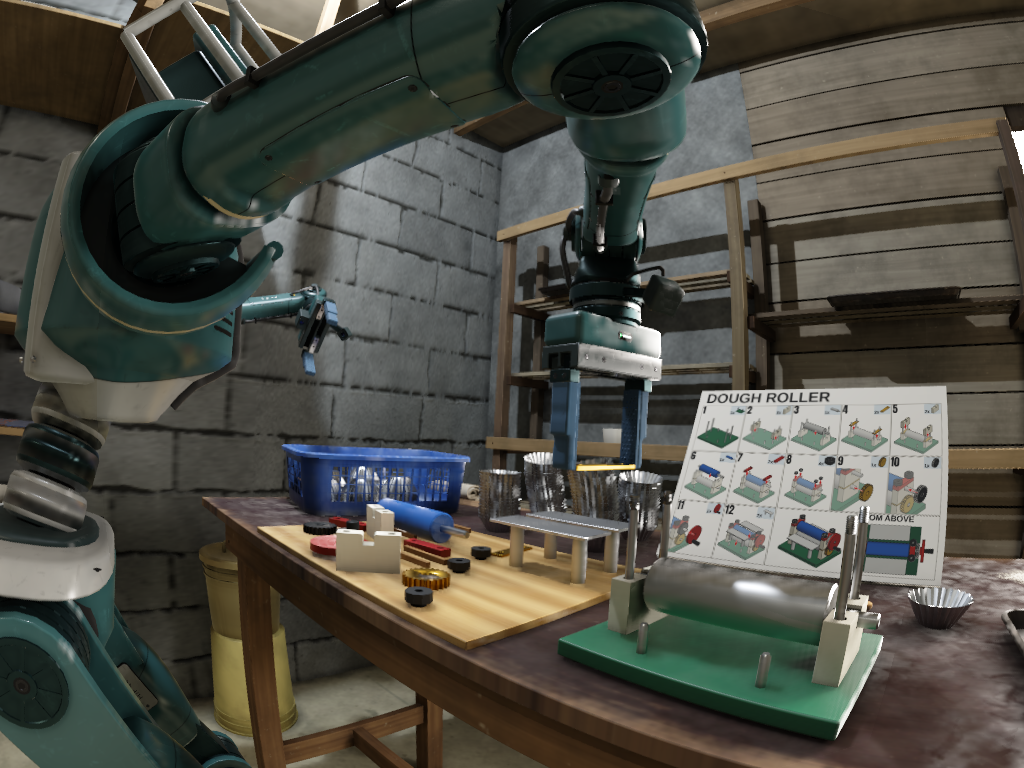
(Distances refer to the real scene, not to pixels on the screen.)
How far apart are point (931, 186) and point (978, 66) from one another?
1.756 ft

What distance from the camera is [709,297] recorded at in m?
1.768

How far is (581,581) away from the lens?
582mm

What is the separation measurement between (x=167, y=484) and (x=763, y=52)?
2639 millimetres

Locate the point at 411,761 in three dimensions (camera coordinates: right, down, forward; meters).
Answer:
(-0.303, 1.138, 1.292)

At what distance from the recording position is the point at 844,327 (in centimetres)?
142.7

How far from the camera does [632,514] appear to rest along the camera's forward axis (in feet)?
1.372

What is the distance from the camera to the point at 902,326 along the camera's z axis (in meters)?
1.293

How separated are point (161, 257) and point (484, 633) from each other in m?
0.385

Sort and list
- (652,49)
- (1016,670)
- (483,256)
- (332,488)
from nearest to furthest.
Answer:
(652,49), (1016,670), (332,488), (483,256)

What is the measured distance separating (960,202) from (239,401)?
244.5 centimetres

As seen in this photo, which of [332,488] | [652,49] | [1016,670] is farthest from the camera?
[332,488]

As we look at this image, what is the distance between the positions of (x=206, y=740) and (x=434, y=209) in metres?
2.157

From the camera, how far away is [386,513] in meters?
0.731

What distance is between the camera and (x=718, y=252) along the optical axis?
1752 mm

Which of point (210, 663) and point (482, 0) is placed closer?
point (482, 0)

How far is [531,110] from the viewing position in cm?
223.8

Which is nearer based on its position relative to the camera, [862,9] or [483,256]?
[862,9]

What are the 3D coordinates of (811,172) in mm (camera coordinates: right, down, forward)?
(1029, -727, 1515)

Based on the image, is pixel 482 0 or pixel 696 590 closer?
pixel 482 0

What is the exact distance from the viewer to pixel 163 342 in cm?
39.0

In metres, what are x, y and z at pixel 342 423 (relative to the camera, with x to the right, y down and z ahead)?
(-0.643, 0.150, 1.931)

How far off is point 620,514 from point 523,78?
79.0 centimetres
